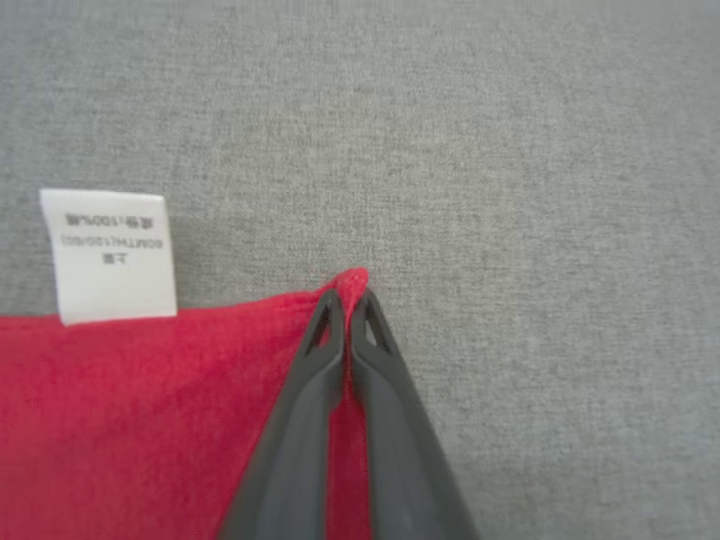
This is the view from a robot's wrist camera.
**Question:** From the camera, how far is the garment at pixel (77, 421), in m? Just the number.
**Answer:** 0.080

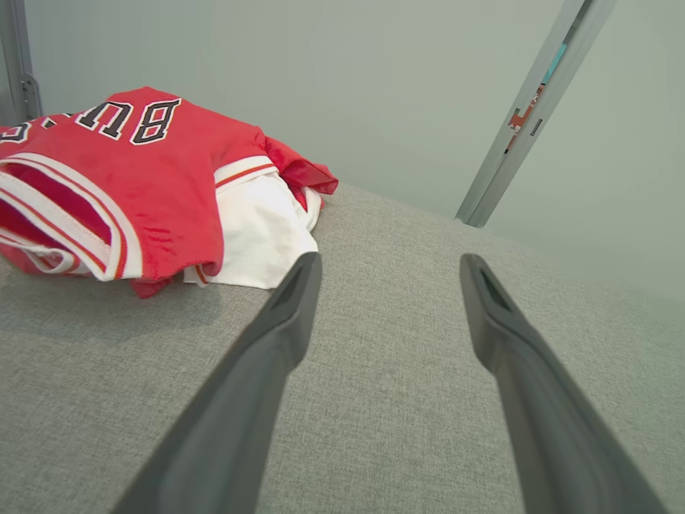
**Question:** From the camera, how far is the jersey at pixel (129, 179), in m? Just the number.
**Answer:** 0.233

